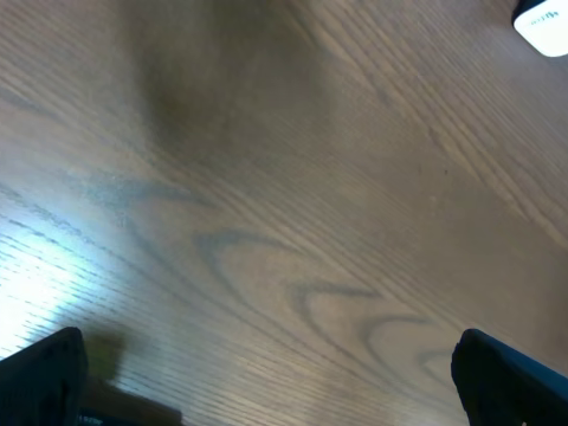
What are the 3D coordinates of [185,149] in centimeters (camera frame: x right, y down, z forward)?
(-8.7, -5.5, 33.3)

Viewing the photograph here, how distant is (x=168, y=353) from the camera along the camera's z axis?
1.141 feet

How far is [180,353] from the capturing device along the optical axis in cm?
35.2

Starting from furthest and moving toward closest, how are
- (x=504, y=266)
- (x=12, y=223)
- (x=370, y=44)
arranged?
(x=504, y=266) → (x=370, y=44) → (x=12, y=223)

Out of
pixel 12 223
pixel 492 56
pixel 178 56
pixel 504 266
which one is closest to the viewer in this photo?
pixel 12 223

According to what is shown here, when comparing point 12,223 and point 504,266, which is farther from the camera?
point 504,266

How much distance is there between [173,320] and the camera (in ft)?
1.134

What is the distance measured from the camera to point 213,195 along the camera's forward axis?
1.142 ft

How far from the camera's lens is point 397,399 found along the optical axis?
1.533ft

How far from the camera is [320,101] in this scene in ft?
1.249

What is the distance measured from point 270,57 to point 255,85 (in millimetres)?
31

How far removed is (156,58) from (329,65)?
165 millimetres

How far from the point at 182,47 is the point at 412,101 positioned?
25.0cm

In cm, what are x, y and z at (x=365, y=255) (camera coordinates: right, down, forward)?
(8.8, 4.6, 42.3)

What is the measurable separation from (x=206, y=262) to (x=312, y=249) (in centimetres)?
11.1

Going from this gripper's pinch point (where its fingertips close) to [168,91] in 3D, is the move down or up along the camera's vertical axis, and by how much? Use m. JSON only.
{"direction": "up", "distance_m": 0.137}

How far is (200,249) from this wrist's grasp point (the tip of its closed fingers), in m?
0.263

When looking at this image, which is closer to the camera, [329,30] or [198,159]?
[198,159]

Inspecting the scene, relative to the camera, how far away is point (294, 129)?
373mm

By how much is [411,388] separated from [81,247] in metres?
0.408

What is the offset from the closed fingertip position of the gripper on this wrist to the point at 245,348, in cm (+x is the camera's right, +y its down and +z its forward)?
(-3.4, 10.0, 28.3)

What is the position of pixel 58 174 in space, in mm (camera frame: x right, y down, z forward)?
(-179, -30, 295)

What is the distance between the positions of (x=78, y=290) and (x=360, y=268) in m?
0.277

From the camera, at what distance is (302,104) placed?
1.225 ft

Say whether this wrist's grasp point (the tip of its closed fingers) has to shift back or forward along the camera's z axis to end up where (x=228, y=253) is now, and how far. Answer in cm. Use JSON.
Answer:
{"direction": "forward", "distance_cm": 26.5}

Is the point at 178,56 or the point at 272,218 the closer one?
the point at 178,56

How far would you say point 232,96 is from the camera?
345 mm
